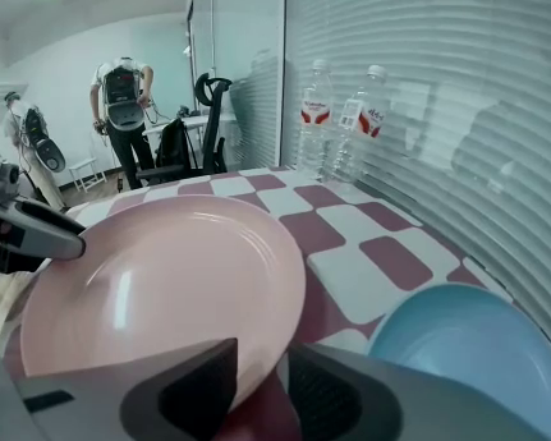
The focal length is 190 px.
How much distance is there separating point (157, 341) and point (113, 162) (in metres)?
3.969

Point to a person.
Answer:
[123, 104]

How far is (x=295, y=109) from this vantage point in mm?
572

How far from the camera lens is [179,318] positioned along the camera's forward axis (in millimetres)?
132

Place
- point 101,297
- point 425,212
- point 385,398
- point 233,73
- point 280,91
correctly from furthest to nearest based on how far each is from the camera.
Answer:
point 233,73 → point 280,91 → point 425,212 → point 101,297 → point 385,398

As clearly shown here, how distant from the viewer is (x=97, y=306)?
5.04 inches

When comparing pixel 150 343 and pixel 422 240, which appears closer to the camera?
pixel 150 343

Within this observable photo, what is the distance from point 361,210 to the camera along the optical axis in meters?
0.307

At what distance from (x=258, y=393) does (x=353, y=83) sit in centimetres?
53.6

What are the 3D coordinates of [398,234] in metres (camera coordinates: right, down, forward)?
(0.177, 0.016, 0.253)

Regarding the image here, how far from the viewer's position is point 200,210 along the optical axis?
0.243 metres

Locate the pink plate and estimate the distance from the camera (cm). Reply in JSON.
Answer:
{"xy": [160, 295], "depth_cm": 14.9}

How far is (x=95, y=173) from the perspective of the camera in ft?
8.530

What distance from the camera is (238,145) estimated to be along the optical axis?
1.241 meters

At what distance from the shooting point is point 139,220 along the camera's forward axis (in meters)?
0.217

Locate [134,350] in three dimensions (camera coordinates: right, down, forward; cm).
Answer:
(-10.6, 9.5, 10.3)

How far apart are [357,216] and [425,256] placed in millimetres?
112

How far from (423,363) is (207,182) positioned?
0.415 meters

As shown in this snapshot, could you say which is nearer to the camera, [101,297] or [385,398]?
[385,398]
